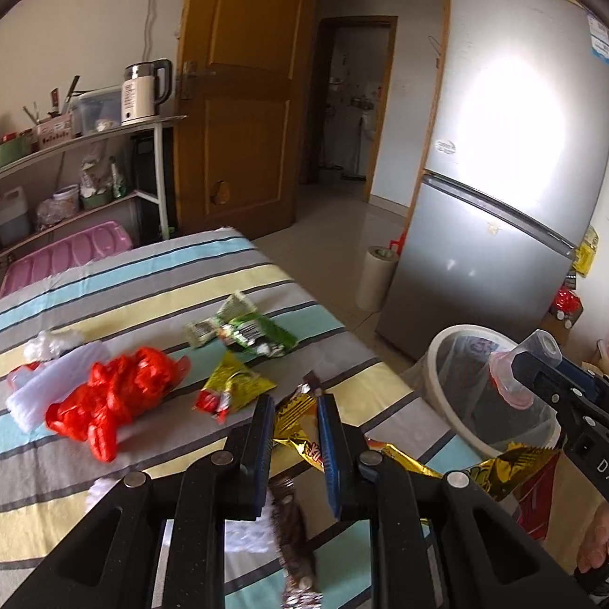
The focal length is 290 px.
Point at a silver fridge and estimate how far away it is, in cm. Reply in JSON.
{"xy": [512, 211], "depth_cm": 53.1}
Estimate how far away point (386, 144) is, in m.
2.093
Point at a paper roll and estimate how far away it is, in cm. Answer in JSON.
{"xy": [376, 277], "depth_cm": 107.5}
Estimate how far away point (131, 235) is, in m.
1.205
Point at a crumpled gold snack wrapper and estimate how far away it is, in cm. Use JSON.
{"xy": [301, 434], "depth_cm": 11.7}
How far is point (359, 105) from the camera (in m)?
2.775
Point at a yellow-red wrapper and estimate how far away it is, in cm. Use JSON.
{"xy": [231, 389], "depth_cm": 20.9}
